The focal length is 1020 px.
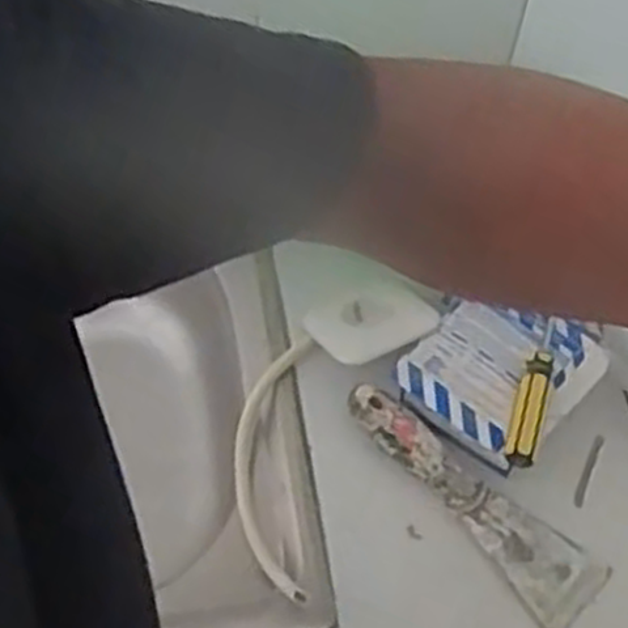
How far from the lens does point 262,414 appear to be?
72.3 cm

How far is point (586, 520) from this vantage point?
0.693 meters

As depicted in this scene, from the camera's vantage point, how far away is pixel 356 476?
699mm

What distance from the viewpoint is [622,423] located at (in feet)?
2.372

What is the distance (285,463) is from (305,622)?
10.6cm

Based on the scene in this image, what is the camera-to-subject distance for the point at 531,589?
2.165 feet

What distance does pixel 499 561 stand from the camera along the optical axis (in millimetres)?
667

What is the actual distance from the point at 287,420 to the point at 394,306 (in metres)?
0.115

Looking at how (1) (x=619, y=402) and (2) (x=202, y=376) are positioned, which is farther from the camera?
(2) (x=202, y=376)

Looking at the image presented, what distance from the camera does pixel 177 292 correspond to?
2.860 ft

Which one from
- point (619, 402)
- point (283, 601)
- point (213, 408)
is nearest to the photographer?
point (283, 601)

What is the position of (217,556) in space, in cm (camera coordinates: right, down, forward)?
(-6.4, 16.1, 67.9)

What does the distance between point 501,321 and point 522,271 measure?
37.8 cm

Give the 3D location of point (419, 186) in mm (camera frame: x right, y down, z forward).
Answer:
(38, -46, 370)

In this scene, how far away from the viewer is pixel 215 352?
859 mm

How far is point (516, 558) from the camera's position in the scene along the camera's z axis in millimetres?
669

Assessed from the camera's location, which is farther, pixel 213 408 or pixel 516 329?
pixel 213 408

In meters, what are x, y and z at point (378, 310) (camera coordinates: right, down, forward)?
(0.047, -0.002, 0.751)

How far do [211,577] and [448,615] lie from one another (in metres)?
0.154

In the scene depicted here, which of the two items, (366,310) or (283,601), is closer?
(283,601)

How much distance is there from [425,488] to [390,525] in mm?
34

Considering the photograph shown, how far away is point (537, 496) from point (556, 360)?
3.73 inches

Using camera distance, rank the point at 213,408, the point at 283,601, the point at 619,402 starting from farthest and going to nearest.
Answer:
the point at 213,408
the point at 619,402
the point at 283,601
